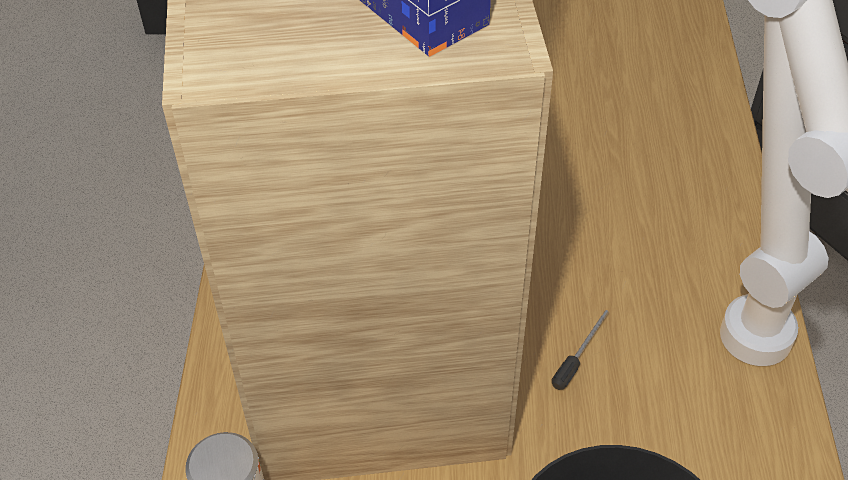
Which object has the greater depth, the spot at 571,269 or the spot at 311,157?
The spot at 571,269.
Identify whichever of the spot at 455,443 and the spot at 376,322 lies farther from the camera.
The spot at 455,443.
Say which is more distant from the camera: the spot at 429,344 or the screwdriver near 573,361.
The screwdriver near 573,361.
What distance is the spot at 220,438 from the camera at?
Approximately 98.8 cm.
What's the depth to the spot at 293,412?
Approximately 98.9 cm.
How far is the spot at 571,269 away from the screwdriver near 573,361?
Approximately 14.2 cm.
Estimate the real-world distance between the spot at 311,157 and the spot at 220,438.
Approximately 36.2 cm.
